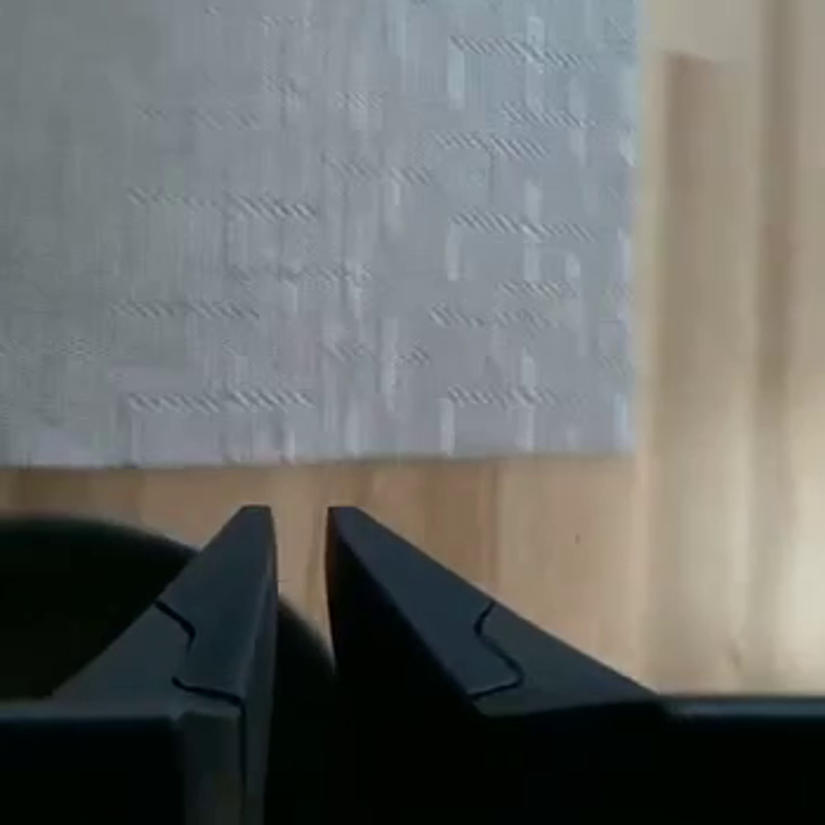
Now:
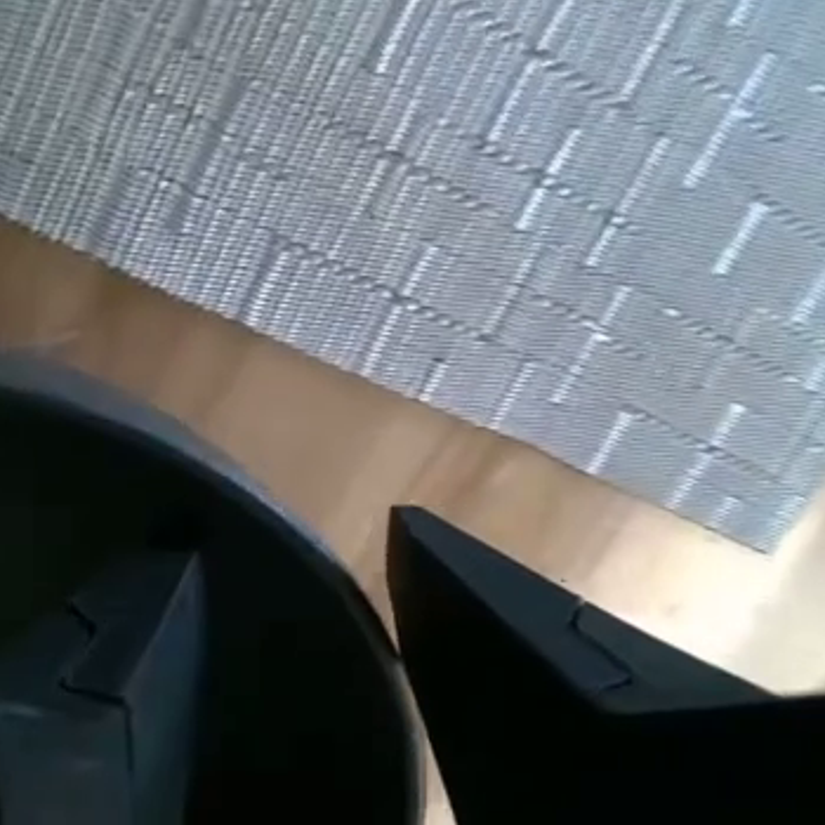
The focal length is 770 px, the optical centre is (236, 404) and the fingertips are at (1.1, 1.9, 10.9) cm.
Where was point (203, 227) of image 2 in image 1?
[72, 412]
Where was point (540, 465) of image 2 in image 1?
[405, 466]
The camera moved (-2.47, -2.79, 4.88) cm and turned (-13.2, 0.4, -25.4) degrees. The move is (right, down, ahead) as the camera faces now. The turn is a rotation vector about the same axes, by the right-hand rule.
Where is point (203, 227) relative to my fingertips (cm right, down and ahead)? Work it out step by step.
In image 1: (72, 412)
Lens distortion: small
Corrected for the turn = (72, 412) rotated by (13.2, -0.4, 25.4) degrees = (113, 161)
Shift in x = 113 − 203 = -90 px
Pixels from centre = 113 − 236 = -123 px
Depth = (focal length × move right − pixels from centre × move ahead) / shift = (770 × (-2.47) − (-123) × 4.88) / (-90) = (-1901.9 − (-600.24)) / (-90) = -1301.66 / (-90) = 14.5 cm
Right of the camera = (x − centre x) × depth / focal length = (203 − 236) × 14.5 / 770 = -0.6 cm
Down from the camera = (y − centre y) × depth / focal length = (227 − 404) × 14.5 / 770 = -3.3 cm
From the fingertips = (right, down, depth) − fingertips = (-0.6, -3.3, 14.5) − (1.1, 1.9, 10.9) = (-1.7, -5.2, 3.6) cm
Is that point where the fingertips would close? no
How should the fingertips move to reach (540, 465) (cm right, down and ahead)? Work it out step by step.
In image 1: (405, 466)
Lens distortion: small
Corrected for the turn = (405, 466) rotated by (13.2, -0.4, 25.4) degrees = (395, 359)
Shift in x = 395 − 540 = -145 px
Pixels from centre = 395 − 236 = 159 px
Depth = (focal length × move right − pixels from centre × move ahead) / shift = (770 × (-2.47) − 159 × 4.88) / (-145) = (-1901.9 − 775.92) / (-145) = -2677.82 / (-145) = 18.5 cm
Right of the camera = (x − centre x) × depth / focal length = (540 − 236) × 18.5 / 770 = 7.3 cm
Down from the camera = (y − centre y) × depth / focal length = (465 − 404) × 18.5 / 770 = 1.5 cm
From the fingertips = (right, down, depth) − fingertips = (7.3, 1.5, 18.5) − (1.1, 1.9, 10.9) = (6.2, -0.4, 7.6) cm
Is that point where the fingertips would close? no
